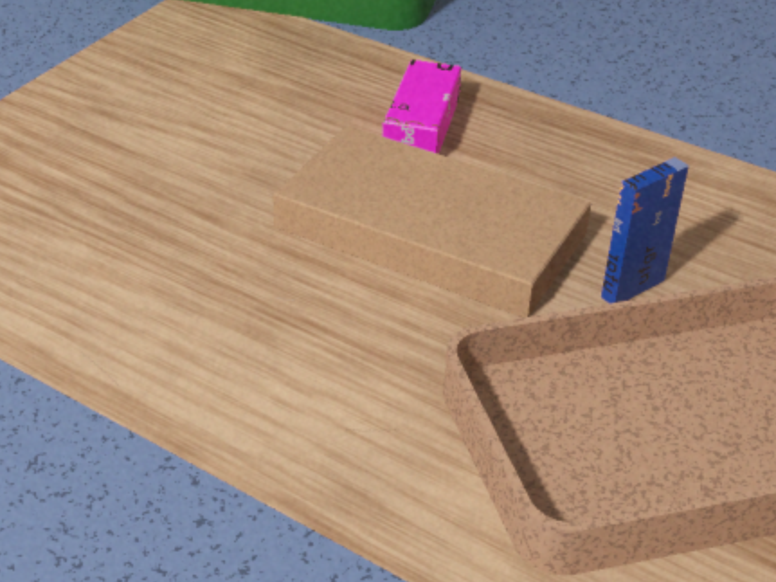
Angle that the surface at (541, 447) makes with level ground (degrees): 0 degrees
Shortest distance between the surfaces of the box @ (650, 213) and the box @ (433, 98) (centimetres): 11 cm
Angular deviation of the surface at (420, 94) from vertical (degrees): 90 degrees
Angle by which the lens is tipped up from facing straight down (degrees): 50 degrees
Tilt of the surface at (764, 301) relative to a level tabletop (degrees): 90 degrees
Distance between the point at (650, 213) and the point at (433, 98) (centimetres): 15 cm
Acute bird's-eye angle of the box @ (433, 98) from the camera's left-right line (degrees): 77 degrees
